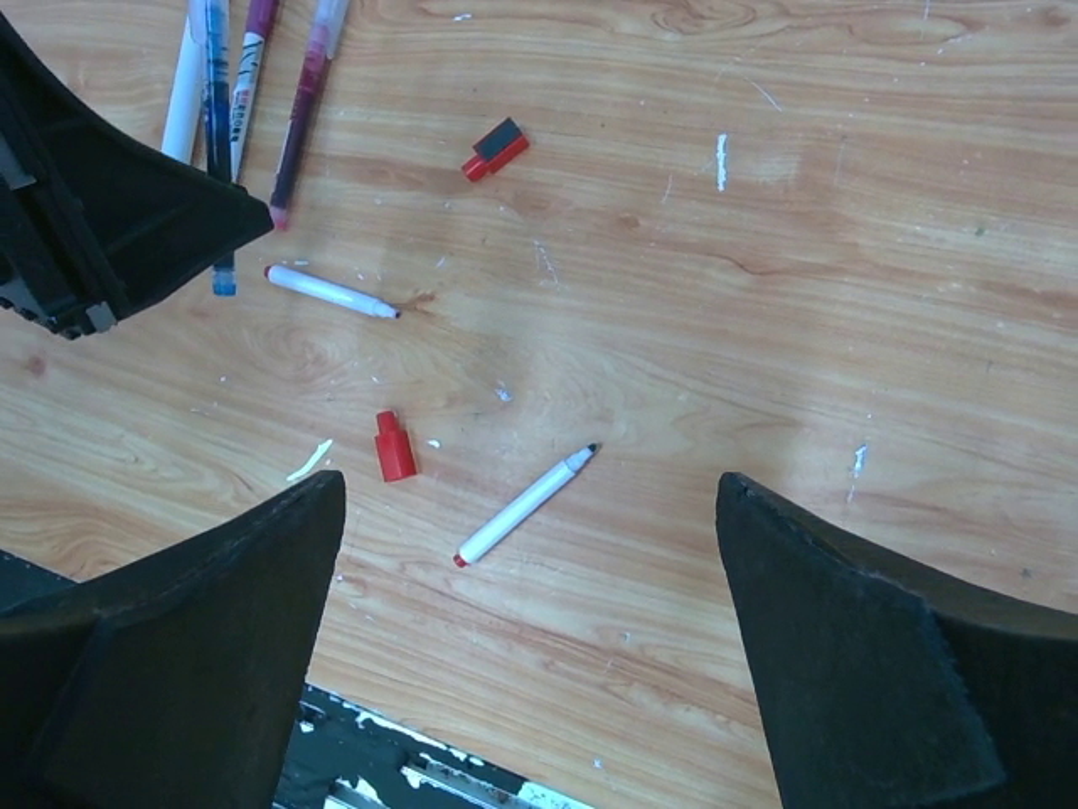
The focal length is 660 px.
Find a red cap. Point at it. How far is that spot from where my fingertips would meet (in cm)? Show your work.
Where the fingertips would meet: at (505, 486), depth ~ 14.9 cm
Red cap: at (391, 442), depth ~ 31.8 cm
Ahead = object depth - fingertip depth = 31.8 - 14.9 = 16.9 cm
Right of the fingertips ~ -6.3 cm
Down from the fingertips ~ 0.1 cm
Total distance = sqrt(ahead**2 + right**2 + down**2) = sqrt(16.9**2 + (-6.3)**2 + 0.1**2) = 18.0 cm
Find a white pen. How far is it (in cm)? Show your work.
Position in the image: (563, 472)
Edges: (456, 564), (595, 444)
Size in pixels = sqrt((595 - 456)**2 + (564 - 444)**2) = 184 px
Actual size ~ 8.6 cm
Depth = focal length * actual size / size in pixels = 660 * 8.6 / 184 = 30.8 cm
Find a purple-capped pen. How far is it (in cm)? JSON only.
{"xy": [253, 66], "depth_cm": 36.1}
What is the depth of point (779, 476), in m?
0.28
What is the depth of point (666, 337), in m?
0.29
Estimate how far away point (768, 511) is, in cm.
11.9
